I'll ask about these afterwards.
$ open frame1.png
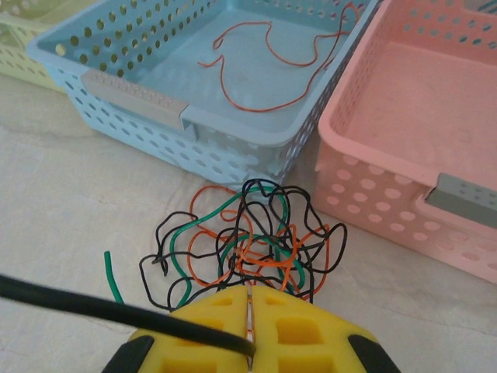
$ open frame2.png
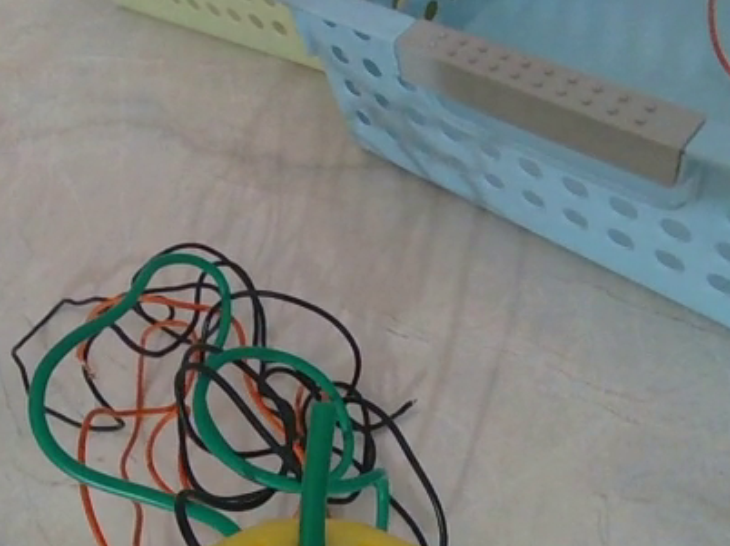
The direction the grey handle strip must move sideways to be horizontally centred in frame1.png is right.
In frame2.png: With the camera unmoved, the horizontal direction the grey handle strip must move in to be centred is left.
